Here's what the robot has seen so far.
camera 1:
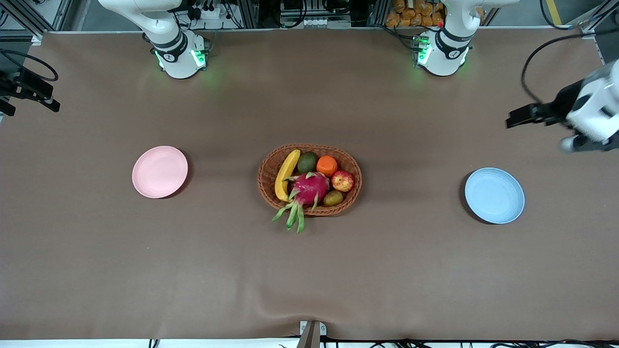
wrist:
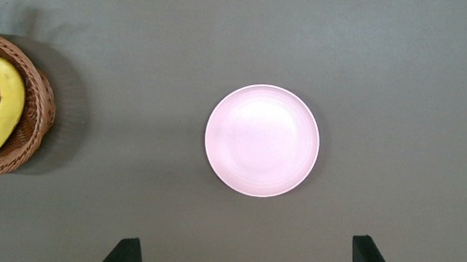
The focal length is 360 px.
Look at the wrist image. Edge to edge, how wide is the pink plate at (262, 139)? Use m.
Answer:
around 0.198 m
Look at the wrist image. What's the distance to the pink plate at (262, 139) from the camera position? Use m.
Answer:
around 0.631 m
